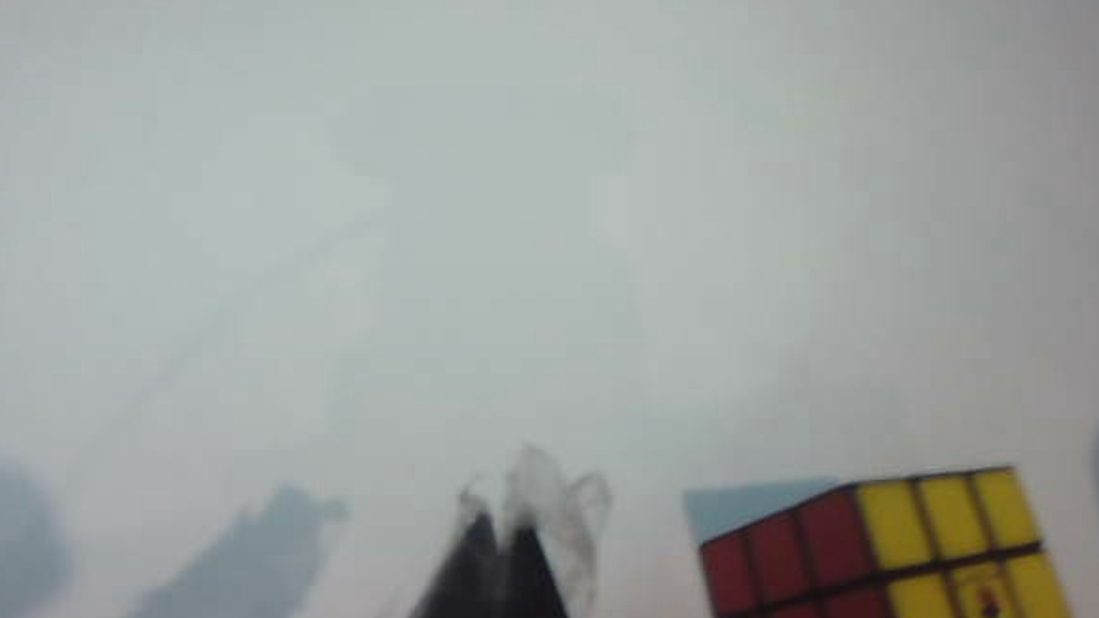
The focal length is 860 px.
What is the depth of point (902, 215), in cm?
34.7
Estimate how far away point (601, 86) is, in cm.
29.7
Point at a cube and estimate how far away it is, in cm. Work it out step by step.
Location: (921, 567)
Edges: (703, 564), (1050, 564)
Size in the image = 1050 - 703 = 347 px
True size ≈ 8.0 cm
Distance from the camera = focal length * true size / size in the image = 860 * 8.0 / 347 = 19.8 cm
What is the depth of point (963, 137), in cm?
40.4
